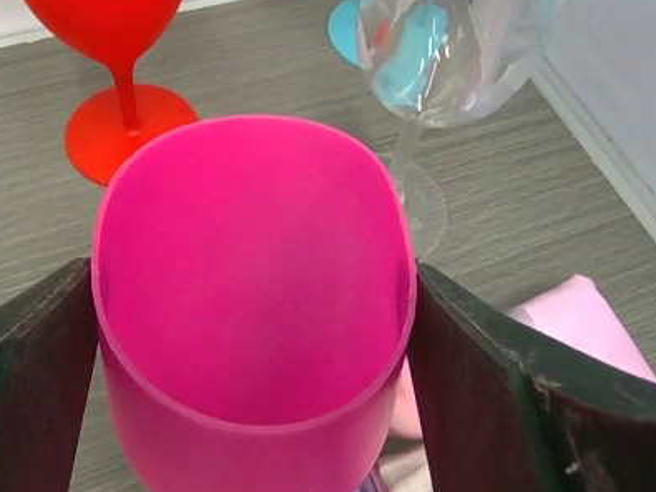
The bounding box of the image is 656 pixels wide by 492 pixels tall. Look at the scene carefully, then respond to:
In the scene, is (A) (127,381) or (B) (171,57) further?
(B) (171,57)

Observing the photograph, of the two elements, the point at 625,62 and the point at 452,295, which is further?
the point at 625,62

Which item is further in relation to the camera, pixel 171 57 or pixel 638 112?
pixel 638 112

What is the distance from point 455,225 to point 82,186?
19.8cm

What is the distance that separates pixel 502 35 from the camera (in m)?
0.21

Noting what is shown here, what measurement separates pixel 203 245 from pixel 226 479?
0.212ft

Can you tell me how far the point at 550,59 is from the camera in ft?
1.55

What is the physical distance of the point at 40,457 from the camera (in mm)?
106

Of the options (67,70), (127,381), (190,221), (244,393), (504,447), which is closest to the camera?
(504,447)

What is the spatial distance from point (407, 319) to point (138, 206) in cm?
6.7

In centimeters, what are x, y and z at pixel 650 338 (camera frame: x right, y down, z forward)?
(15.3, 4.3, 33.2)

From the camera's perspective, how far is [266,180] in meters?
0.16

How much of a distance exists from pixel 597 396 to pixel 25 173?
322 millimetres

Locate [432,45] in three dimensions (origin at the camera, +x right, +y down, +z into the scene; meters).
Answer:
(0.034, -0.066, 0.216)

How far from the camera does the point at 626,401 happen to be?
77 millimetres

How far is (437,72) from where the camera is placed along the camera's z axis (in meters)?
0.23

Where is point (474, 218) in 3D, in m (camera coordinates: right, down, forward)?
(0.076, -0.015, 0.354)

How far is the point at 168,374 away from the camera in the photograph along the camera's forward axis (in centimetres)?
17.8

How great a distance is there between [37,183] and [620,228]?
31.0 centimetres

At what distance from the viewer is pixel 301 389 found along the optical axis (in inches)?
7.49

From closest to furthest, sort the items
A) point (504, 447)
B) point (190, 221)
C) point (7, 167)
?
point (504, 447) < point (190, 221) < point (7, 167)

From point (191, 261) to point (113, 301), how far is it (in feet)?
0.09

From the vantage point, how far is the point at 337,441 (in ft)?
0.40
